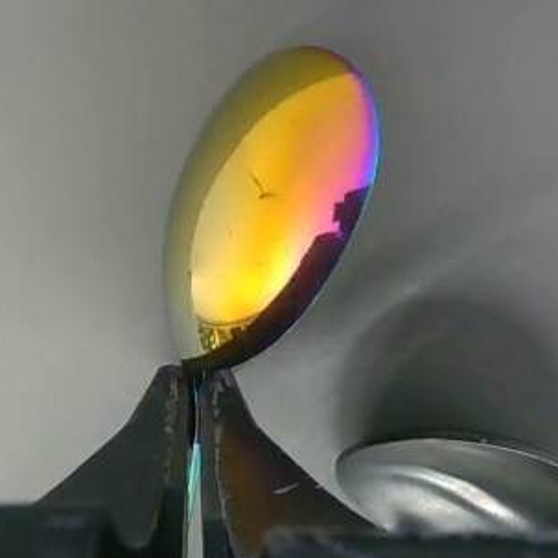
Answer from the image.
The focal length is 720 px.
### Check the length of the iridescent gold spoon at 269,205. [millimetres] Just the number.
59

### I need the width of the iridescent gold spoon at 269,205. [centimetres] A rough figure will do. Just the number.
3

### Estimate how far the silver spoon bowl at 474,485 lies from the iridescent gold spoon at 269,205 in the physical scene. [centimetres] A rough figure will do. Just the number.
6

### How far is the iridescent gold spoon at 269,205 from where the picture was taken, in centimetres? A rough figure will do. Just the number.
12

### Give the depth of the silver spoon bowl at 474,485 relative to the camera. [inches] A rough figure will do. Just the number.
5

